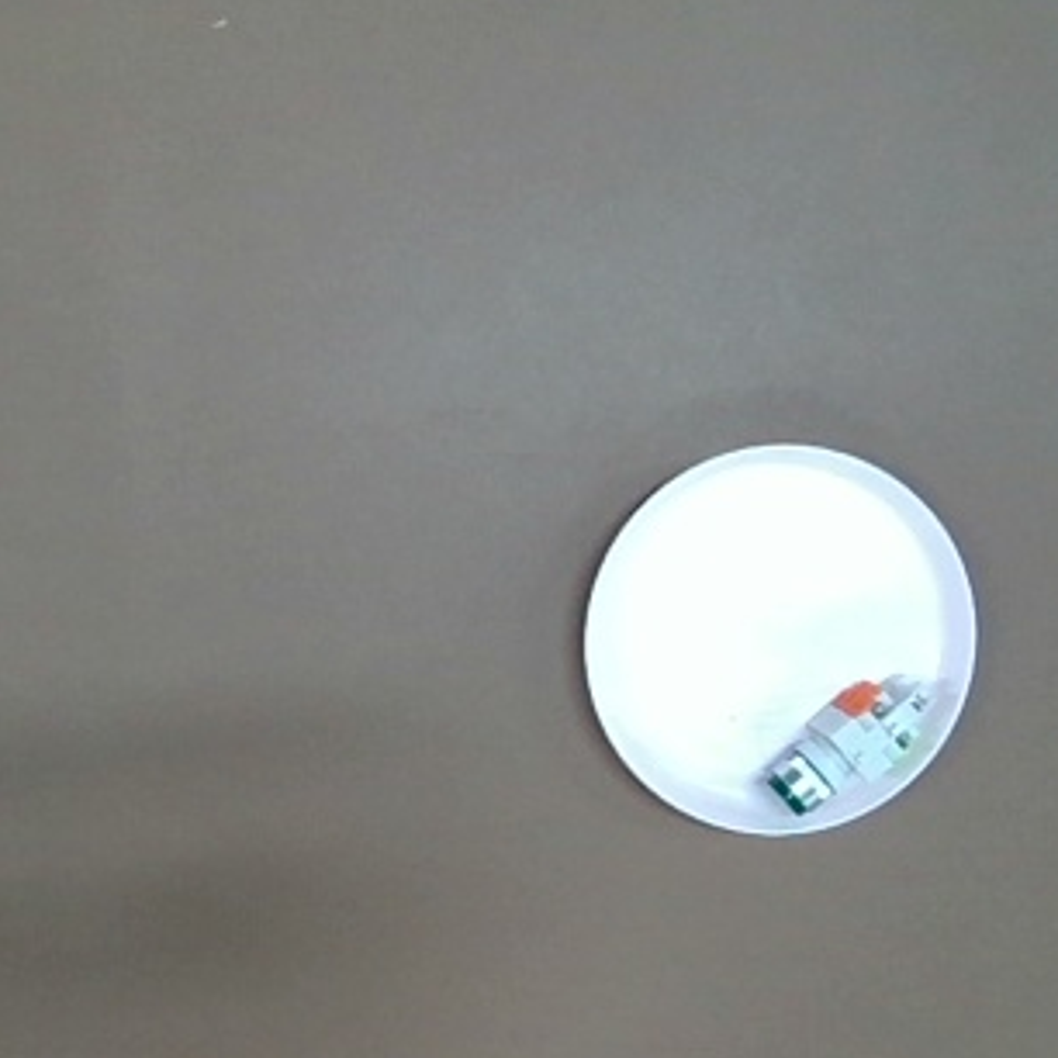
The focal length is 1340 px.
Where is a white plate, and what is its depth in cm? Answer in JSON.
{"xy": [779, 575], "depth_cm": 63.7}
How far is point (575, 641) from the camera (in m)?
0.647
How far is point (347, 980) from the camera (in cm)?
66.3
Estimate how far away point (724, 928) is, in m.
0.660
